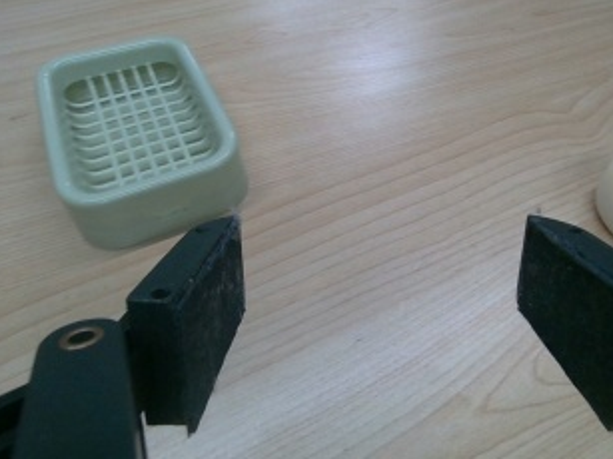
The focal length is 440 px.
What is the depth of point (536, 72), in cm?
31.5
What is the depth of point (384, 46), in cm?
32.5
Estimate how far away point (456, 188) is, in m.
0.24
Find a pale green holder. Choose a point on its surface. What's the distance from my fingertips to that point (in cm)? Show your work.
Where the fingertips would meet: pixel (372, 248), depth ≈ 11.4 cm
Pale green holder: pixel (140, 134), depth ≈ 23.2 cm
Ahead = object depth - fingertip depth = 23.2 - 11.4 = 11.8 cm
Right of the fingertips ≈ -11.4 cm
Down from the fingertips ≈ -5.3 cm
Straight-line distance = √(ahead² + right² + down²) = √(11.8² + (-11.4)² + (-5.3)²) = 17.2 cm
